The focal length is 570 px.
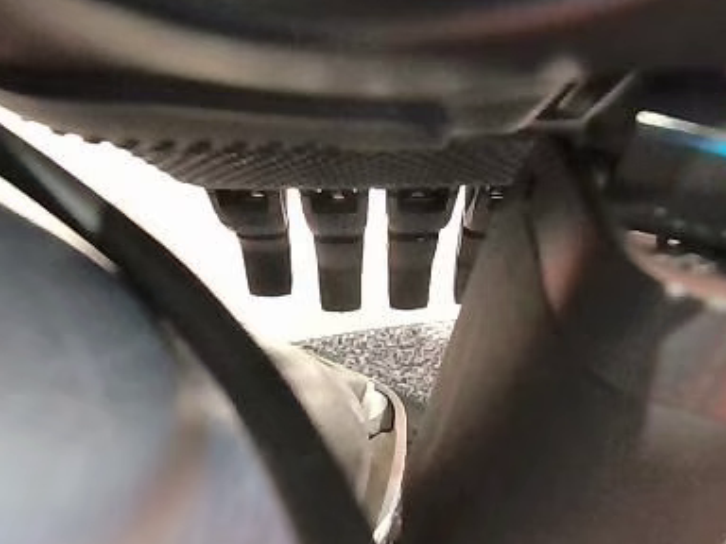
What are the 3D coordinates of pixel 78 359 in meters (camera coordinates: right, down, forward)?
(-0.035, 0.011, 0.071)

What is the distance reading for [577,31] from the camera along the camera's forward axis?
5.2 centimetres

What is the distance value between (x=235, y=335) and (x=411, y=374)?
1.412 ft

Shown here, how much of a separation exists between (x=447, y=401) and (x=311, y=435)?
21 millimetres

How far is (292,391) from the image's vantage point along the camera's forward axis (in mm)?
77

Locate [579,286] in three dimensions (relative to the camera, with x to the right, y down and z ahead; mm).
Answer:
(23, 2, 61)

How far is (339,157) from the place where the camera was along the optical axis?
7.7 cm

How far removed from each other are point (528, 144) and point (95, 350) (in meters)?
0.059

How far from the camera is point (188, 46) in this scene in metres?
0.055

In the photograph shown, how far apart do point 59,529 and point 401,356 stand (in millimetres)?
446

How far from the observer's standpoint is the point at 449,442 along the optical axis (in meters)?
0.080

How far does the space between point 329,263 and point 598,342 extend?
0.108 meters

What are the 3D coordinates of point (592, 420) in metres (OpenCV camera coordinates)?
(0.026, 0.017, 0.063)

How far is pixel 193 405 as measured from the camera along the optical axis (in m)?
0.084

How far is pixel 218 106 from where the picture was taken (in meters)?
0.061

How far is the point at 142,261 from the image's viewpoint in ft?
0.258

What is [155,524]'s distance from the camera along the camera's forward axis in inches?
3.00

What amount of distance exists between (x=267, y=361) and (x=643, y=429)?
0.047 meters
